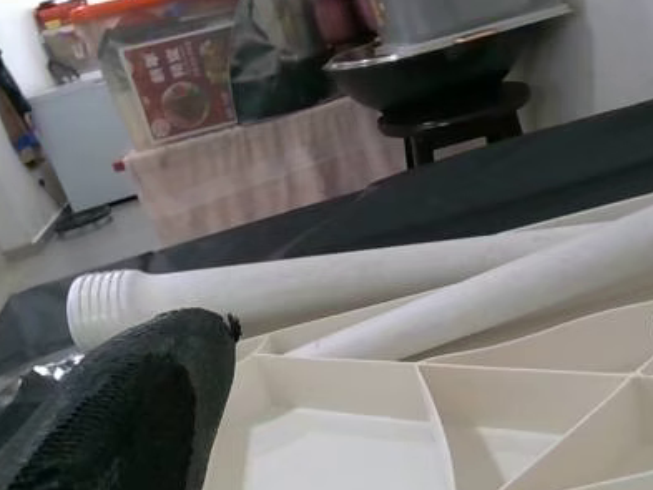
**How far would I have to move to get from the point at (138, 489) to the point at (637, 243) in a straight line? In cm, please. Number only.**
29.9

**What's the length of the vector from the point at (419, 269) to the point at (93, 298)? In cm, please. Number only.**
17.5

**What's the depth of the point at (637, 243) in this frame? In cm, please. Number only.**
31.7

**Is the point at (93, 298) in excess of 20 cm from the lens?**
Yes

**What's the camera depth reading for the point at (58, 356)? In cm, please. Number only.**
49.4

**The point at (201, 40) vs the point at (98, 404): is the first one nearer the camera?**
No

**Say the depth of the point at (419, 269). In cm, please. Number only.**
36.8

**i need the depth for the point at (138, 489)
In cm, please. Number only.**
7.4

